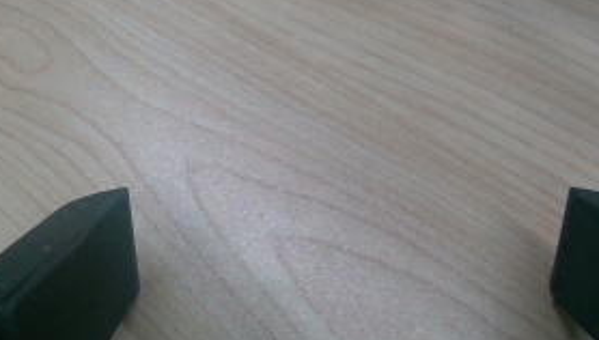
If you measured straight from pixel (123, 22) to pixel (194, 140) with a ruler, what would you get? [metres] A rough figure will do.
0.03 m
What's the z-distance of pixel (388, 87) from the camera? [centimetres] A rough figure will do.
7 cm
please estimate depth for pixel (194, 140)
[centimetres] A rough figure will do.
6 cm
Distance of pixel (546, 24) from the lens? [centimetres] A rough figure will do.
7 cm
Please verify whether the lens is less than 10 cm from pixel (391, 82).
Yes
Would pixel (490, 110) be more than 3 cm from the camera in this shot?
Yes
